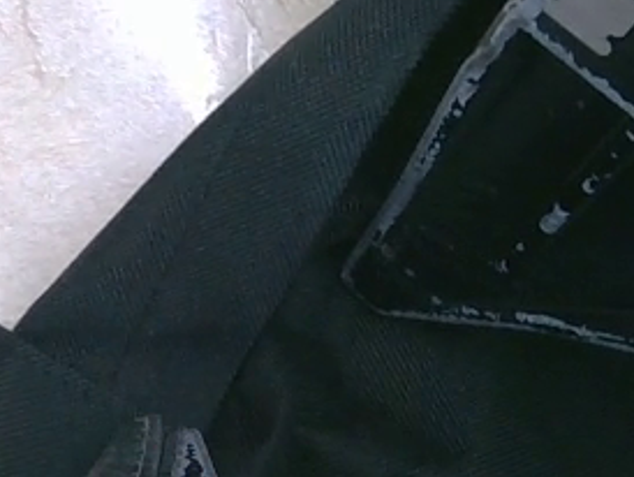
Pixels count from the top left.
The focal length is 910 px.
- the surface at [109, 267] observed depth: 0.164m.
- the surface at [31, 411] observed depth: 0.155m.
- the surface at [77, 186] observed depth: 0.229m.
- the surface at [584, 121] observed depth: 0.135m.
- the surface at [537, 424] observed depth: 0.189m.
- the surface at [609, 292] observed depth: 0.152m.
